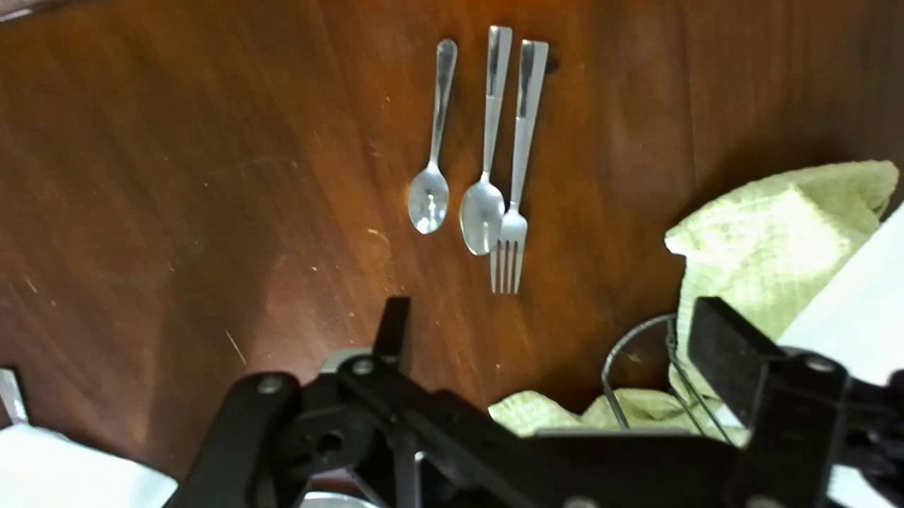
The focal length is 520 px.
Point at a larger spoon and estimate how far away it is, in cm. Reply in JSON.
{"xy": [483, 215], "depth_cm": 40.4}
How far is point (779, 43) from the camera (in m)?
0.370
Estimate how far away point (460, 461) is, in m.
0.081
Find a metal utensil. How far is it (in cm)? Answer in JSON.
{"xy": [11, 396], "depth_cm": 45.1}
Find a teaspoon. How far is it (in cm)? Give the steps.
Location: (428, 201)
Edge pixels: (425, 234), (436, 48)
Size in pixels = √((436 − 425)² + (234 − 48)²) = 186 px
Real size ≈ 13.8 cm
Distance = focal length × real size ÷ size in pixels = 520 × 13.8 ÷ 186 = 38.6 cm
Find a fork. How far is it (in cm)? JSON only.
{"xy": [521, 159], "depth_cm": 38.9}
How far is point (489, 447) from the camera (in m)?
0.083
